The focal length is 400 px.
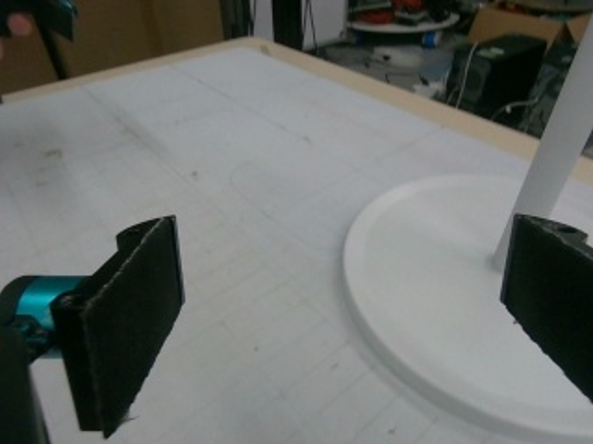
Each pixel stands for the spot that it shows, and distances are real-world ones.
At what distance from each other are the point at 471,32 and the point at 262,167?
2.523 metres

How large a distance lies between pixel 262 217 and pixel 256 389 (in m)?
0.142

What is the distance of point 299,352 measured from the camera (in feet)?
0.715

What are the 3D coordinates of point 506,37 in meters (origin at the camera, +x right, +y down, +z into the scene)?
(0.846, -0.742, 1.603)

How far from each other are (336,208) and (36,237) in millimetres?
229

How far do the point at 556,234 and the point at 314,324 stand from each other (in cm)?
16.6

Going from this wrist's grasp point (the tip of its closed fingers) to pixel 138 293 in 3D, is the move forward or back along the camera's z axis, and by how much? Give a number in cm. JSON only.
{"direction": "back", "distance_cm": 3.3}

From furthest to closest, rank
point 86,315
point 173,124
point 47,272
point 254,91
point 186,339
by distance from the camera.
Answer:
point 254,91 > point 173,124 > point 47,272 > point 186,339 > point 86,315

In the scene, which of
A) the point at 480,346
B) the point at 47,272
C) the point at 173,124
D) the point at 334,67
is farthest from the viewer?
the point at 334,67

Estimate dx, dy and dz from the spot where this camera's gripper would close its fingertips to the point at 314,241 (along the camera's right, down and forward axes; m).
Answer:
(0.003, 0.005, 0.176)

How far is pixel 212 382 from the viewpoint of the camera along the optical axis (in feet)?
0.677

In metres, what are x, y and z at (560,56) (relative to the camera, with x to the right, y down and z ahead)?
(0.993, -0.624, 1.495)

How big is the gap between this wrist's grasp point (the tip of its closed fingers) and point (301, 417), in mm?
115

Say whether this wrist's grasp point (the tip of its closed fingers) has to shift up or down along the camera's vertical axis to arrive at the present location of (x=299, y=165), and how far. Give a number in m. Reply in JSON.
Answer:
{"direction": "up", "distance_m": 0.060}

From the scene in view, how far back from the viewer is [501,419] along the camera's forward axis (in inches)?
6.83

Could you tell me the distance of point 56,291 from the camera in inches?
2.87

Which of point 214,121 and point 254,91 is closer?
point 214,121

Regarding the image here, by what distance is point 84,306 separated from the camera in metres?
0.063

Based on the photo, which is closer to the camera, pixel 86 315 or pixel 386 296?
pixel 86 315

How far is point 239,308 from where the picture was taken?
24.3 cm

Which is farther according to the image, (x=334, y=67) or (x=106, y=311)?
(x=334, y=67)

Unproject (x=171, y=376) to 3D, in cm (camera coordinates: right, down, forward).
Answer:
(-6.5, 8.1, 20.9)

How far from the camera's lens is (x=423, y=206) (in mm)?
294

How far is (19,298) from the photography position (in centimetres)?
7.2

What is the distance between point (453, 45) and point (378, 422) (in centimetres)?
290.1

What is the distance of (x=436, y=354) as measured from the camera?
0.197 meters

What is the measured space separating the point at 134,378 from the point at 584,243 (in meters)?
0.093
